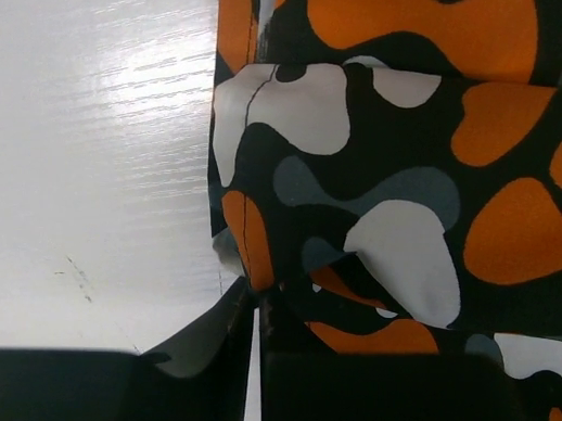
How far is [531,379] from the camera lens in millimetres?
148

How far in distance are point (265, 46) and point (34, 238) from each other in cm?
10.6

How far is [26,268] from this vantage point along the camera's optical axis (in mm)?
156

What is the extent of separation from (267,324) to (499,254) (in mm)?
60

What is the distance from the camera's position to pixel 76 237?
0.489 feet

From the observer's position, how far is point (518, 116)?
4.05 inches

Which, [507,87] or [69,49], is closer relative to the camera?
[507,87]

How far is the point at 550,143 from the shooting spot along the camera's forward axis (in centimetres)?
10.2

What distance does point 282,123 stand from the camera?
0.359 feet

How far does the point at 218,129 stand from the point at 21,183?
76 mm

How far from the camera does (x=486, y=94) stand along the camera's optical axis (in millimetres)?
105

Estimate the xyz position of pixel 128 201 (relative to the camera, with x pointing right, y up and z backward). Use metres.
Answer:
(-0.051, 0.003, -0.143)

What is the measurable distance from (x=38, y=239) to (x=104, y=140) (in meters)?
0.048

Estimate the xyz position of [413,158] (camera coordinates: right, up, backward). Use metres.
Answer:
(0.032, 0.013, -0.105)

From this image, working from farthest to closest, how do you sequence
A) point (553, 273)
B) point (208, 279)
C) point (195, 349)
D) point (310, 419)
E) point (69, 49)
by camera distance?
point (208, 279), point (69, 49), point (553, 273), point (195, 349), point (310, 419)

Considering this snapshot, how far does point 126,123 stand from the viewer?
13.3cm

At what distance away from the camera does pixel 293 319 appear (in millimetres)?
98

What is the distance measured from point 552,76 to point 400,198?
4.8cm

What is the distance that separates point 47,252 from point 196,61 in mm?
89

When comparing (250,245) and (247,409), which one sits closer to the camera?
(247,409)

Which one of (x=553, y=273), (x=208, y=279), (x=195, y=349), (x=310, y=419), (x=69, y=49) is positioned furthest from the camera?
(x=208, y=279)

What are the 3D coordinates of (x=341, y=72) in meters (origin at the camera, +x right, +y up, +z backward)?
(0.015, 0.035, -0.110)

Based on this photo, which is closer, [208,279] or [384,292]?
[384,292]
